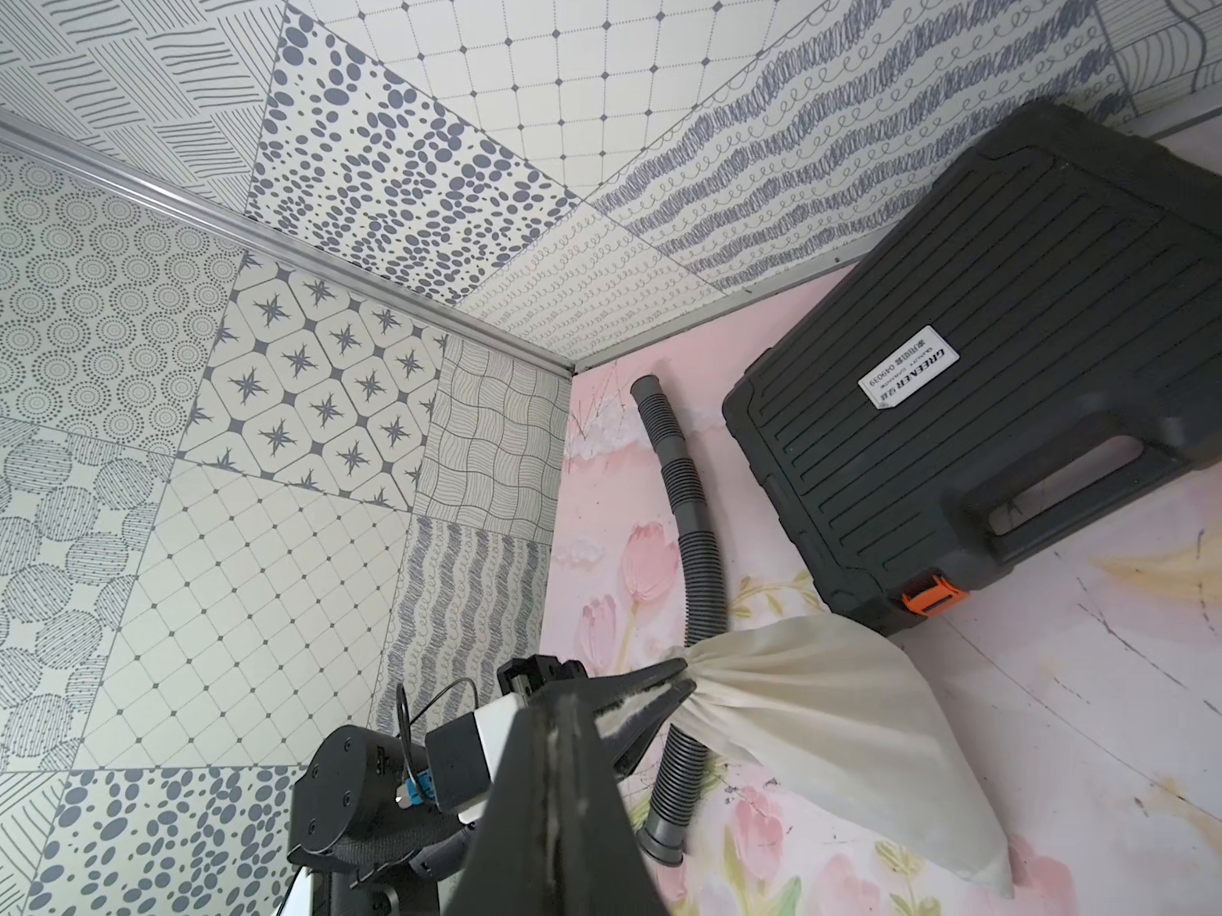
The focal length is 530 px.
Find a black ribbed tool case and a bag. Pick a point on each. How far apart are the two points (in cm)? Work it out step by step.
Black ribbed tool case: pixel (1072, 311), depth ≈ 37.5 cm
Bag: pixel (811, 702), depth ≈ 33.9 cm
Gap across the image ≈ 31.8 cm
Depth gap = 37.5 - 33.9 = 3.6 cm
Distance = √(gap across the image² + depth gap²) = √(31.8² + 3.6²) = 32.0 cm
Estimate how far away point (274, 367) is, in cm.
79.9
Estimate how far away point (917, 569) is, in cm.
41.3
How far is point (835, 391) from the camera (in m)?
0.508
